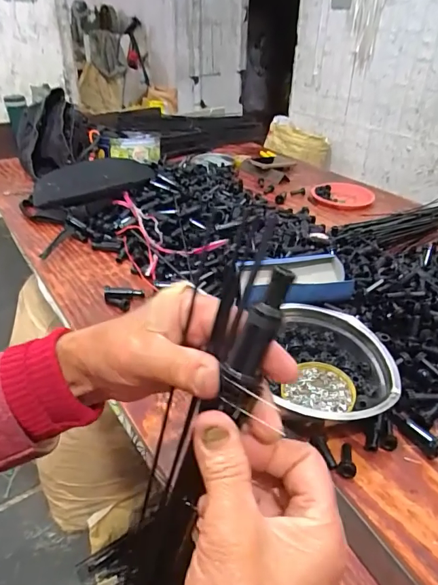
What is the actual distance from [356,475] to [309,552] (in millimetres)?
296

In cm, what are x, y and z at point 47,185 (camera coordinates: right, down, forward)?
(-45.3, -28.2, 113.4)

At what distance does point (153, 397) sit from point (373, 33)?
256.9 cm

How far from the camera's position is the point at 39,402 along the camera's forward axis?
0.948 ft

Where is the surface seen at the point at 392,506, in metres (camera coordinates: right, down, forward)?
(0.173, 0.214, 0.426)

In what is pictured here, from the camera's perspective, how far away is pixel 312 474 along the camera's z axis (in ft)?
0.704

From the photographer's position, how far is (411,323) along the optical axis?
587 mm

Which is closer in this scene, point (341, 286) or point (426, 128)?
point (341, 286)

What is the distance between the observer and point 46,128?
1.250 meters

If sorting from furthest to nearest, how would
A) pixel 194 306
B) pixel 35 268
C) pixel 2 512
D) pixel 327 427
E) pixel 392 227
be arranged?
pixel 2 512
pixel 392 227
pixel 35 268
pixel 327 427
pixel 194 306

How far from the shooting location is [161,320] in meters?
0.258

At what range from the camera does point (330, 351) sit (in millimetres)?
563

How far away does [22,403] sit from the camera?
289 millimetres

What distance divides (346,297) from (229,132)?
55.71 inches

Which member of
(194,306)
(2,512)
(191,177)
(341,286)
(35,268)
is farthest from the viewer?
(2,512)

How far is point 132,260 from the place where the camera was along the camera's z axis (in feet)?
2.723

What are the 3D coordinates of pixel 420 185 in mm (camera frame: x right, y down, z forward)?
(1084, -573, 2289)

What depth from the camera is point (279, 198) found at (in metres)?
1.154

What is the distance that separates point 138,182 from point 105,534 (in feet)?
2.964

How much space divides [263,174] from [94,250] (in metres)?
0.673

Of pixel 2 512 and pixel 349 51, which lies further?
pixel 349 51

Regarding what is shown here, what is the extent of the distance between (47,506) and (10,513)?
0.113 m
